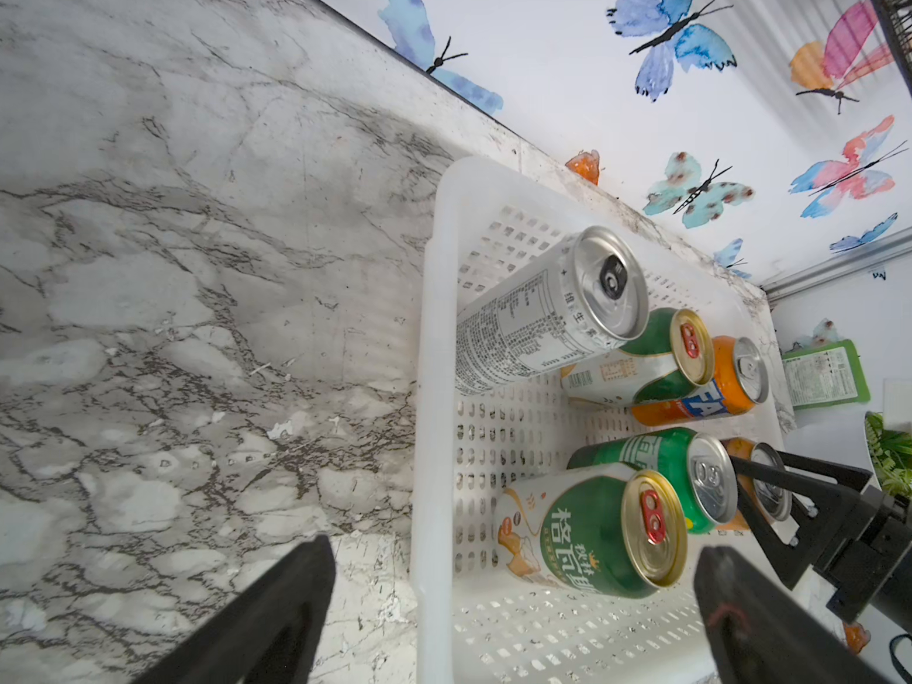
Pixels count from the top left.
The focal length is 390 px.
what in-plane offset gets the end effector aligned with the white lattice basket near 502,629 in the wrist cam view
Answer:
Left by 0.6 cm, down by 14.4 cm
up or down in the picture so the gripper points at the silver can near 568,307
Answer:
Up
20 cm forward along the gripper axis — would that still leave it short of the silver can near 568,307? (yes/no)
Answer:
No
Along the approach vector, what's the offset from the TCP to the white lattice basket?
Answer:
6.4 cm
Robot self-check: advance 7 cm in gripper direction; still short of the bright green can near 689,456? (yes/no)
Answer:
Yes
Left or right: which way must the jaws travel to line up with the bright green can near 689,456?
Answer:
Right
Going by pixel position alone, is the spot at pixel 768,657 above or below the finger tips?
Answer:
Below
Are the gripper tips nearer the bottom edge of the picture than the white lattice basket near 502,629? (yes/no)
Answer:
No
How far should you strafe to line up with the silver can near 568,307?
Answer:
Right by 2.5 cm
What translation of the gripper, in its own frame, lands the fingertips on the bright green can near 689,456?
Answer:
Right by 10.9 cm, down by 8.2 cm, forward by 12.5 cm
